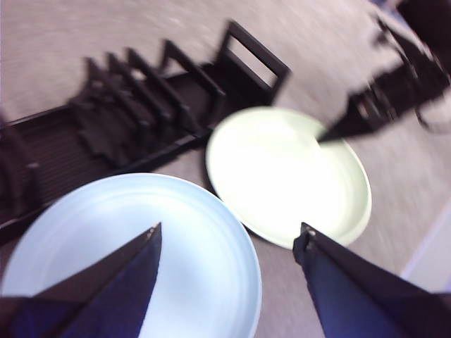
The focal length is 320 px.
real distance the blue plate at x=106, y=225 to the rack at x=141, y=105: 5 inches
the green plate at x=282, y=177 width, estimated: 8 inches
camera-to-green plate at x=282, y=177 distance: 16 inches
